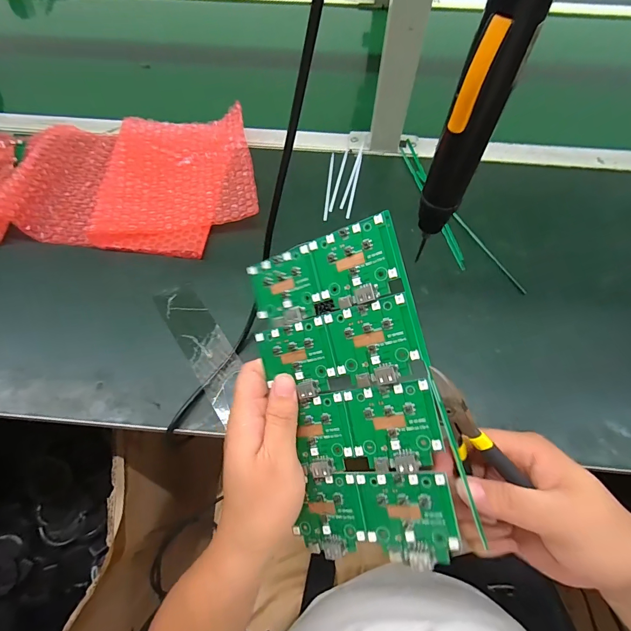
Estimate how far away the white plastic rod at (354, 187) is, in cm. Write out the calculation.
Edges: (361, 147), (346, 219)
True span ~ 10.1 cm
Span in pixels = sqrt((361 - 346)**2 + (219 - 147)**2) = 74 px
Focal length ~ 360 px
Depth = focal length * true span / span in pixels = 360 * 10.1 / 74 = 49.1 cm
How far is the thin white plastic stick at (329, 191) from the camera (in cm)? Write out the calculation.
Edges: (332, 153), (325, 221)
True span ~ 9.3 cm
Span in pixels = sqrt((332 - 325)**2 + (221 - 153)**2) = 68 px
Depth = focal length * true span / span in pixels = 360 * 9.3 / 68 = 49.2 cm
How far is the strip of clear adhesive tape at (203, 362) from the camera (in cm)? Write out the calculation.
Edges: (154, 296), (226, 426)
True span ~ 15.6 cm
Span in pixels = sqrt((226 - 154)**2 + (426 - 296)**2) = 149 px
Depth = focal length * true span / span in pixels = 360 * 15.6 / 149 = 37.7 cm
